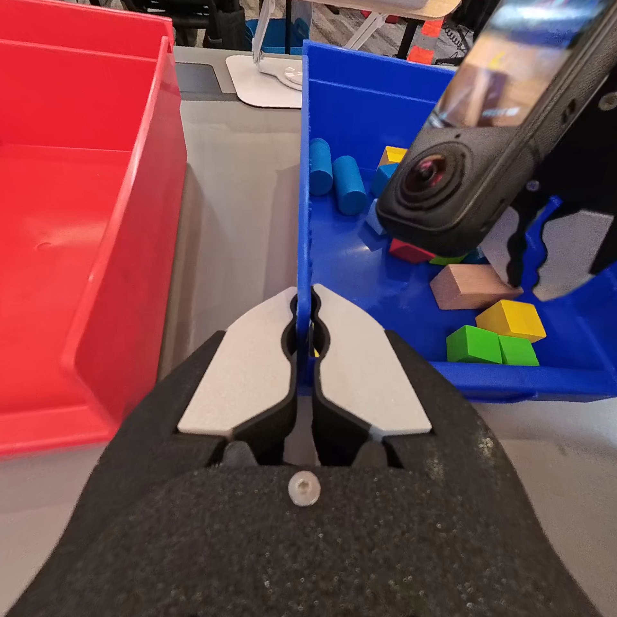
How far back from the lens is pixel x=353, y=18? around 121.7in
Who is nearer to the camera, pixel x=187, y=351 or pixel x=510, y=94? pixel x=510, y=94
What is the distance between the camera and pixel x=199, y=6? around 47.6in
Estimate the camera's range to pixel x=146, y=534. around 1.7in
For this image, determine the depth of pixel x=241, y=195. around 10.6in
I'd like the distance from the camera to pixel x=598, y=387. around 6.3in
